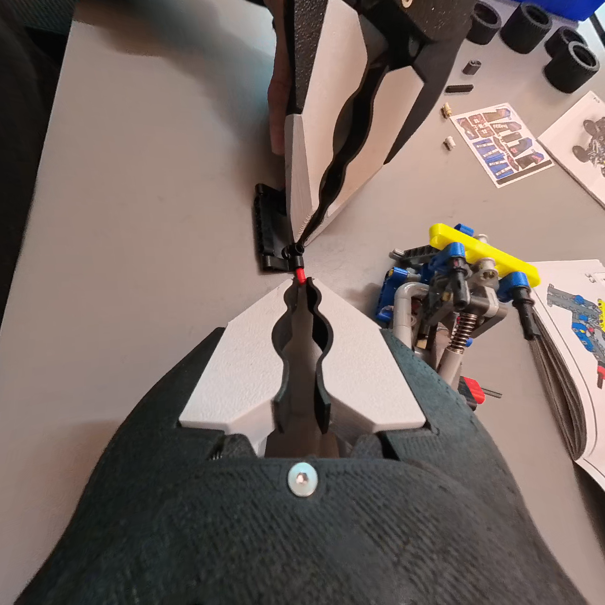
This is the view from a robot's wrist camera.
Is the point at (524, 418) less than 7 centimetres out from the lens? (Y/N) N
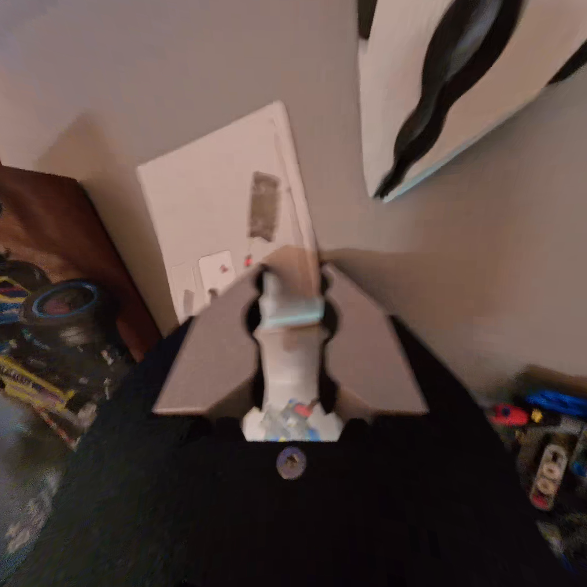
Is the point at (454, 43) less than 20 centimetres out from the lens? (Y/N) Y
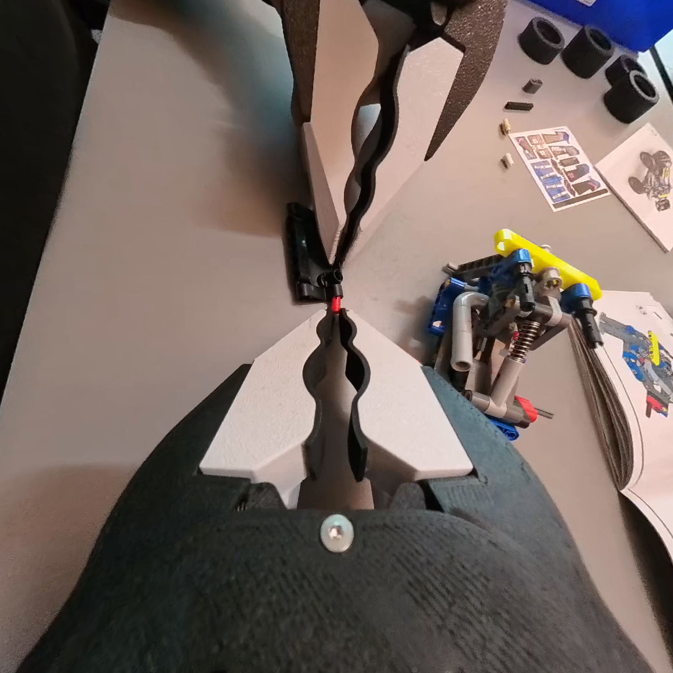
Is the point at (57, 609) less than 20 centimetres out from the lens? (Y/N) Y
